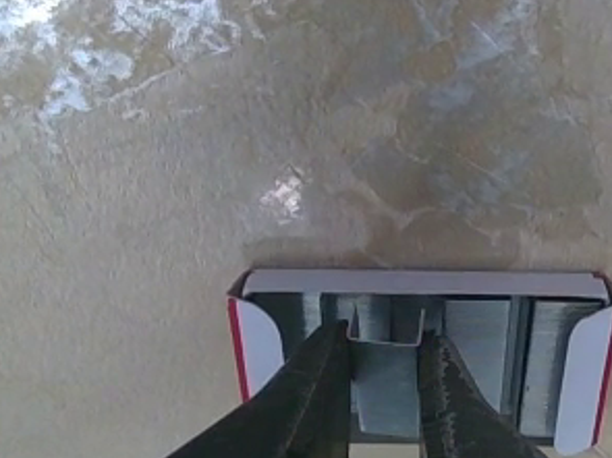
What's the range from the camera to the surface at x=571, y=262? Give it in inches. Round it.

6 inches

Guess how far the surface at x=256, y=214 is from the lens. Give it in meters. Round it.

0.15 meters

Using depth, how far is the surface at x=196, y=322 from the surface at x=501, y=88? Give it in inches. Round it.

3 inches

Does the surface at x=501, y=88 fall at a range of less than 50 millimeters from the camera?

no

